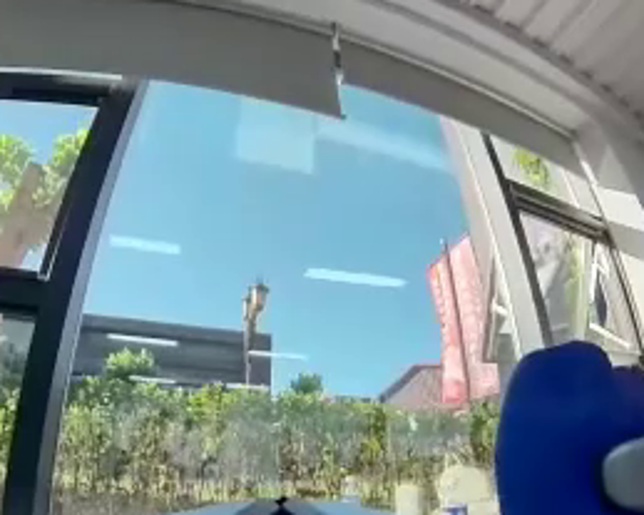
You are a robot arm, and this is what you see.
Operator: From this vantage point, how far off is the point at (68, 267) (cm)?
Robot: The depth is 88.3 cm.
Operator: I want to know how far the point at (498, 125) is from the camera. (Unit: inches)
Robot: Maybe 79.7 in.
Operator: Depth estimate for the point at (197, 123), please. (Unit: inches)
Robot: Somewhere near 62.5 in.
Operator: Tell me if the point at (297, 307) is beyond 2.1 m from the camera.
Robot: no
